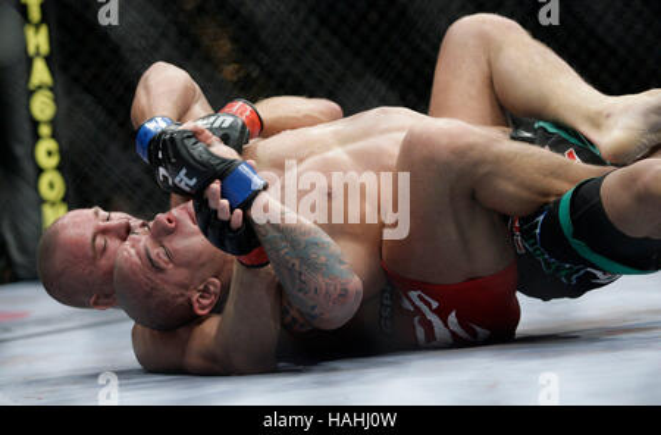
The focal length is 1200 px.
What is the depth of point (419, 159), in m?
2.19
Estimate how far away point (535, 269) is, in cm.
239.5
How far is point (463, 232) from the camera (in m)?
2.23
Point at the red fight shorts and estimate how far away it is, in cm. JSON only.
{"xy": [461, 309], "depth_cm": 230.6}
